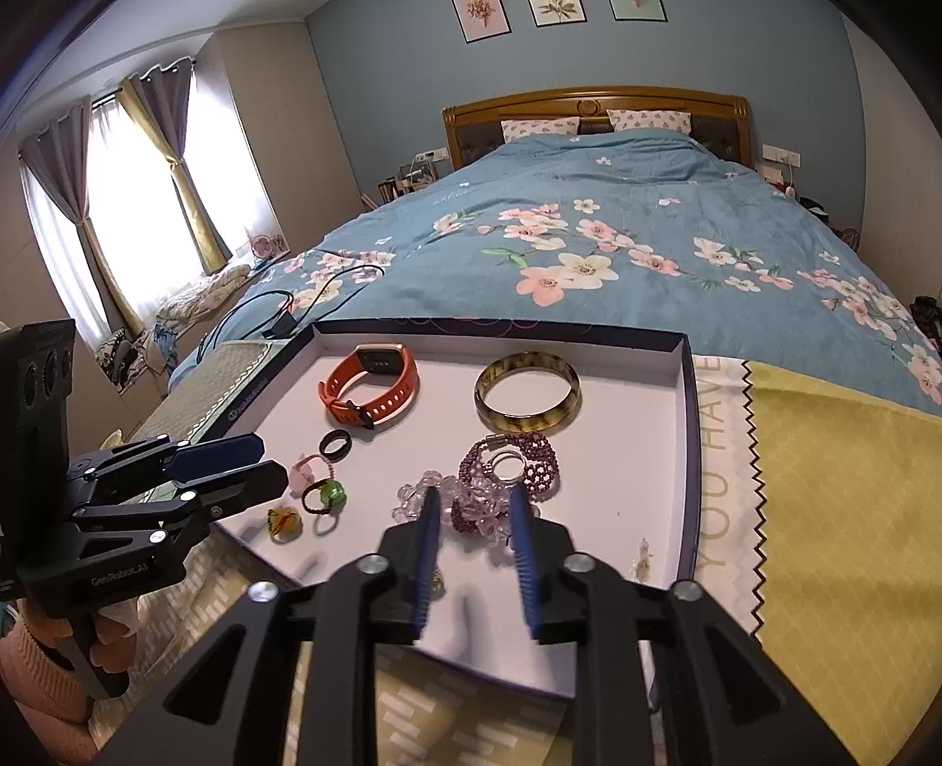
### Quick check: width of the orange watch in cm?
6.6 centimeters.

